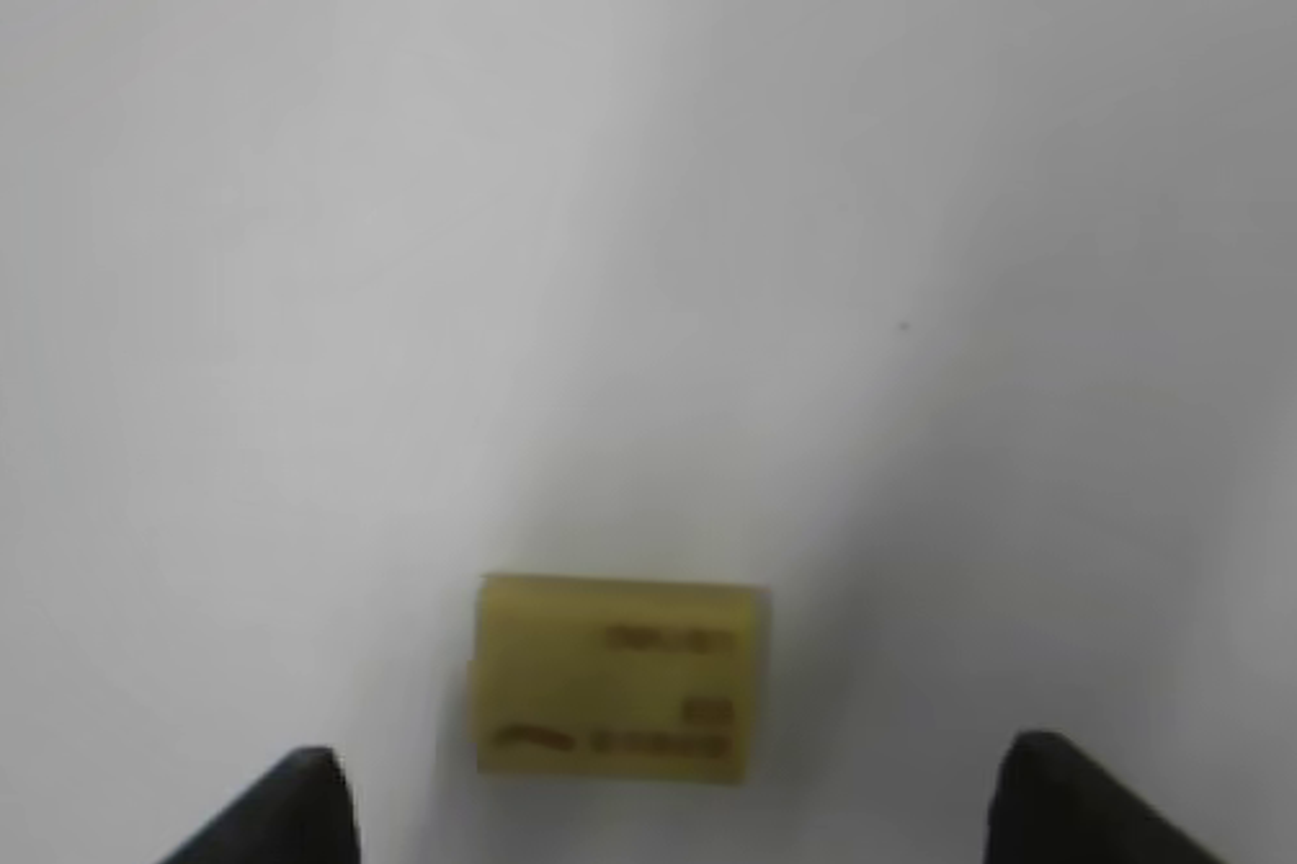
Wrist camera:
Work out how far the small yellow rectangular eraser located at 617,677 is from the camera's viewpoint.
5.6 inches

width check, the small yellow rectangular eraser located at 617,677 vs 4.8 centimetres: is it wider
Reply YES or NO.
NO

